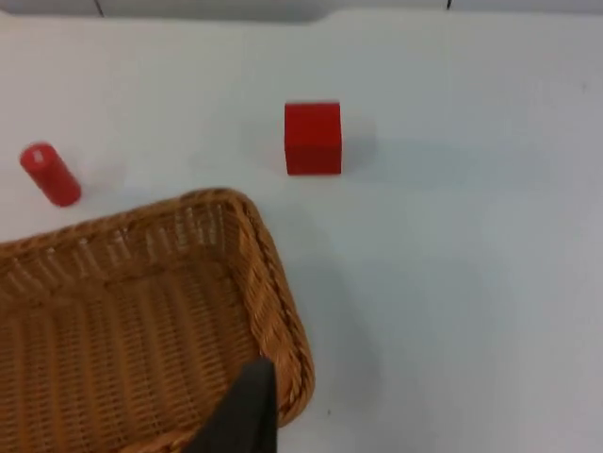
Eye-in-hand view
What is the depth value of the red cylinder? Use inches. around 18.6 inches
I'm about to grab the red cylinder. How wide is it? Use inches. around 1.1 inches
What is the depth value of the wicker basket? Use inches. around 17.8 inches
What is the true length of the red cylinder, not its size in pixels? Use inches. around 2.4 inches
